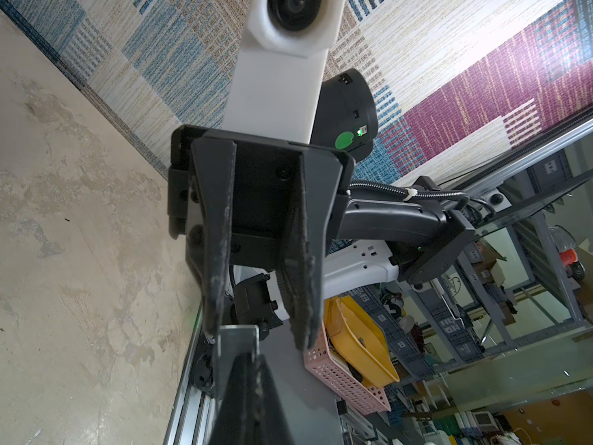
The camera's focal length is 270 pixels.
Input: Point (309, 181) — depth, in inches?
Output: around 5 inches
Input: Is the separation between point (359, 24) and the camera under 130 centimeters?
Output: yes
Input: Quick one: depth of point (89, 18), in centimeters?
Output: around 48 centimeters
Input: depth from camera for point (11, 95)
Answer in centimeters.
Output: around 35 centimeters
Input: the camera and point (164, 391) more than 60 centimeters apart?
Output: no
